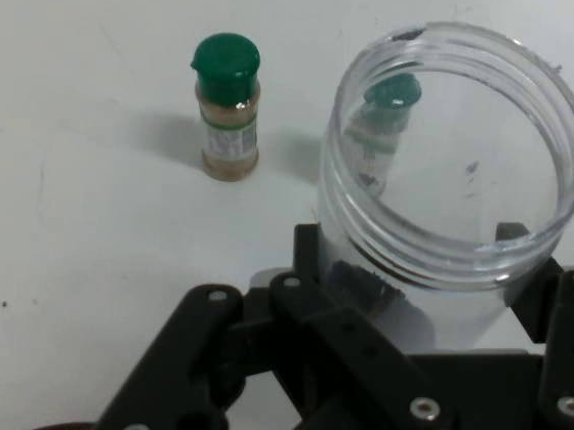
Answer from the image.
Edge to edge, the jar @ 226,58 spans 3.3 centimeters.
